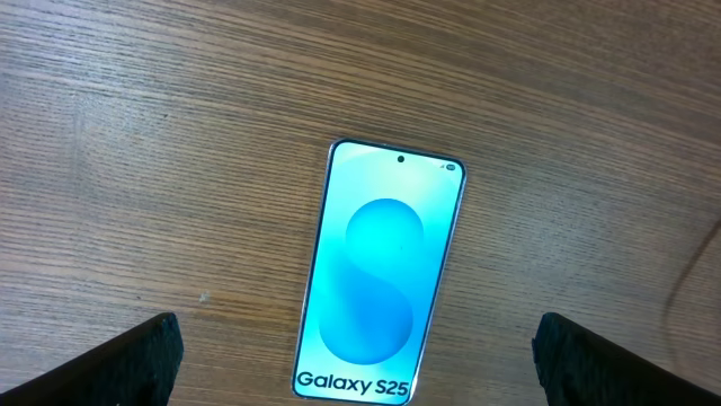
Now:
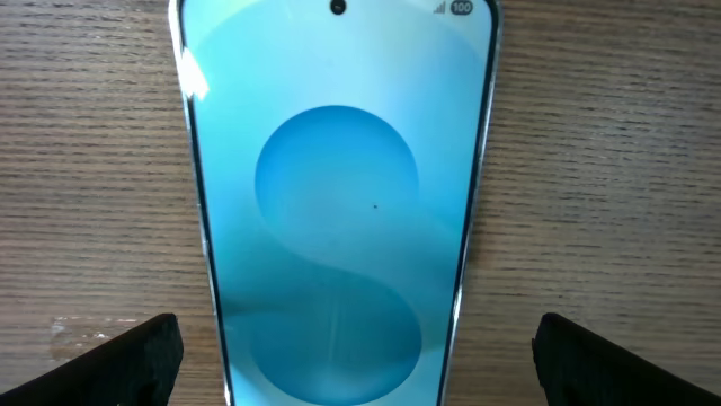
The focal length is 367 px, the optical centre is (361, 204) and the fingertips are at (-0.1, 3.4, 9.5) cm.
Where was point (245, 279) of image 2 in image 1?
[330, 279]
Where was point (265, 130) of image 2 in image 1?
[358, 204]
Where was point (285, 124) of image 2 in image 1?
[368, 203]
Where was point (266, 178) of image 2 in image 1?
[352, 227]
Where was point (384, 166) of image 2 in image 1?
[408, 229]
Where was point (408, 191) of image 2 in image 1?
[417, 242]
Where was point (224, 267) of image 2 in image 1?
[320, 272]
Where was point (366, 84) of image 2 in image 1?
[407, 191]
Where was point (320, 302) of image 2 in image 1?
[365, 297]
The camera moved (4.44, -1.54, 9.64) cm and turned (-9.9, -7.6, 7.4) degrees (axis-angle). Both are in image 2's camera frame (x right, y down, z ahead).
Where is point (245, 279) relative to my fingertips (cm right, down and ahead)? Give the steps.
Same point in image 1: (330, 279)
Lens distortion: small
With the camera's turn undone = (330, 279) rotated by (9.9, 7.6, -7.4) degrees = (385, 215)
Parallax in x = 385 - 245 = 140 px
Pixels from centre = 385 - 361 = 24 px
Depth = (focal length * move right - pixels from centre * move ahead) / parallax = (367 * 4.44 - 24 * 9.64) / 140 = (1629.48 - 231.36) / 140 = 1398.12 / 140 = 10.0 cm
Right of the camera = (x - centre x) * depth / focal length = (245 - 361) * 10.0 / 367 = -3.2 cm
Down from the camera = (y - centre y) * depth / focal length = (279 - 204) * 10.0 / 367 = 2.0 cm
From the fingertips = (right, down, depth) - fingertips = (-3.2, 2.0, 10.0) - (-0.1, 3.4, 9.5) = (-3.1, -1.4, 0.5) cm
Would closing now pinch that exact spot? maybe
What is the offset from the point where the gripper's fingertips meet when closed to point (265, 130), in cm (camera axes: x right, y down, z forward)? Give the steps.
Same point in image 1: (358, 204)
Lens distortion: small
With the camera's turn undone = (358, 204) rotated by (9.9, 7.6, -7.4) degrees = (403, 137)
Parallax in x = 403 - 265 = 138 px
Pixels from centre = 403 - 361 = 42 px
Depth = (focal length * move right - pixels from centre * move ahead) / parallax = (367 * 4.44 - 42 * 9.64) / 138 = (1629.48 - 404.88) / 138 = 1224.6 / 138 = 8.9 cm
Right of the camera = (x - centre x) * depth / focal length = (265 - 361) * 8.9 / 367 = -2.3 cm
Down from the camera = (y - centre y) * depth / focal length = (130 - 204) * 8.9 / 367 = -1.8 cm
From the fingertips = (right, down, depth) - fingertips = (-2.3, -1.8, 8.9) - (-0.1, 3.4, 9.5) = (-2.2, -5.2, -0.6) cm
Would closing now pinch that exact spot? no
